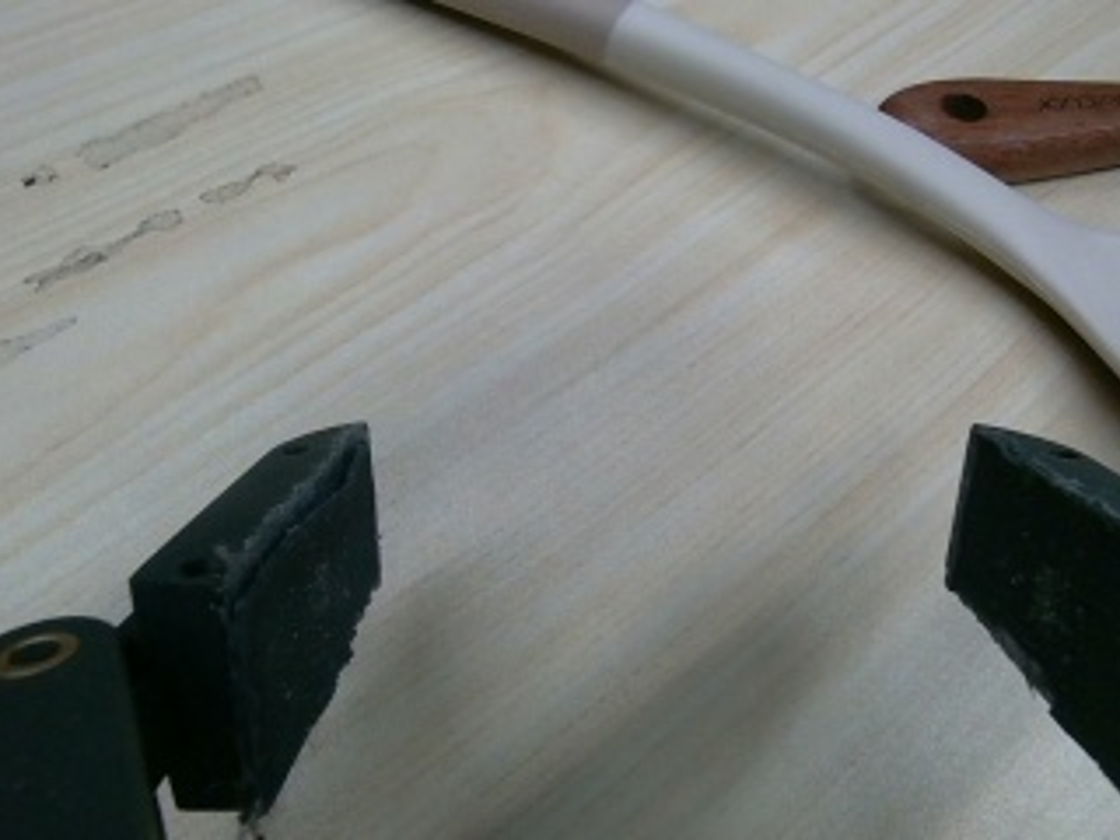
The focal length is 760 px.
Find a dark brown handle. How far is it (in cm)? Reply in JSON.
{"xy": [1037, 131], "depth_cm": 15.7}
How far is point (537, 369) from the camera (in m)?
0.137
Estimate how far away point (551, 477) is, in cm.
12.8
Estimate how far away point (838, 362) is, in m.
0.142
